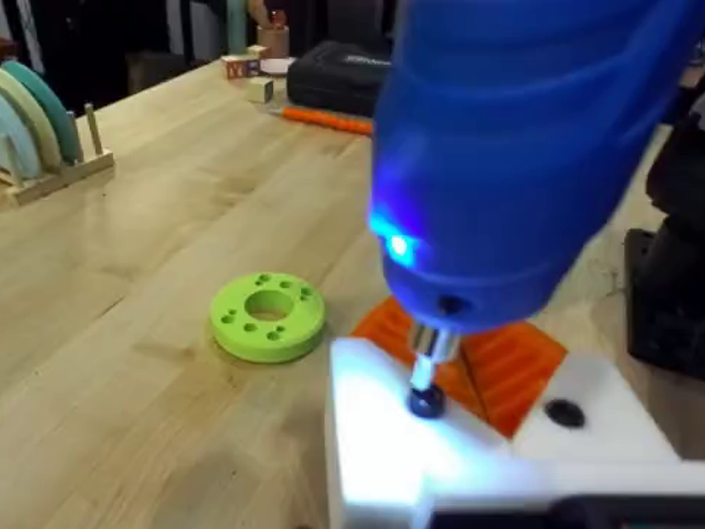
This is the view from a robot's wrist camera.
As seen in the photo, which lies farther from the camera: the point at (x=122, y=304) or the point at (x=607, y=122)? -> point at (x=122, y=304)
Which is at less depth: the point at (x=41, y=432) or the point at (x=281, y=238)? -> point at (x=41, y=432)
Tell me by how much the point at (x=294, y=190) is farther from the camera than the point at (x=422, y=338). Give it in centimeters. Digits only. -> 49
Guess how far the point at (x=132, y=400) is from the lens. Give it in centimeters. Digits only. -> 35
